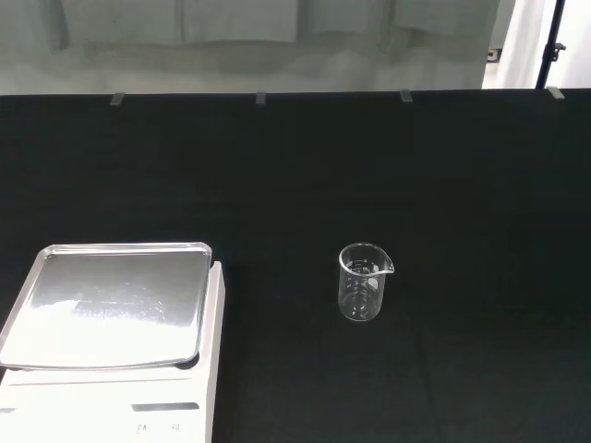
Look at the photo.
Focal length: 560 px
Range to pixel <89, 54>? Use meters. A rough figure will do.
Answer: 1.05 meters
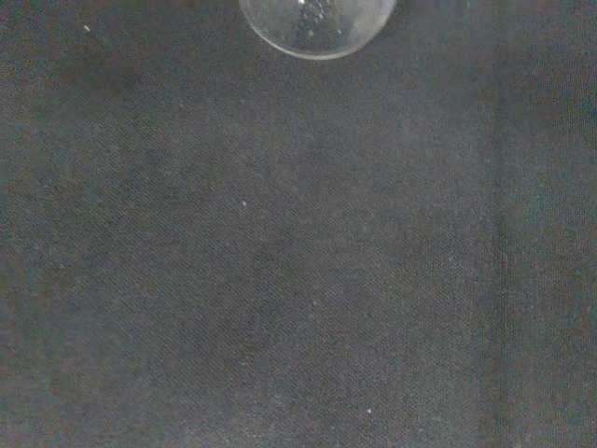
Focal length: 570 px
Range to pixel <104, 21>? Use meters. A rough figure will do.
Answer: 0.17 meters
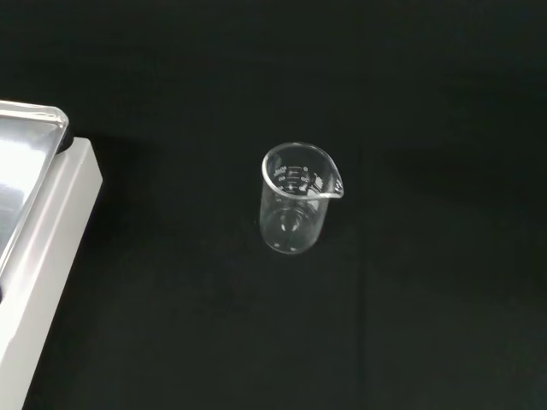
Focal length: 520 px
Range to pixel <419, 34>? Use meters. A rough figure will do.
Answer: 0.60 meters
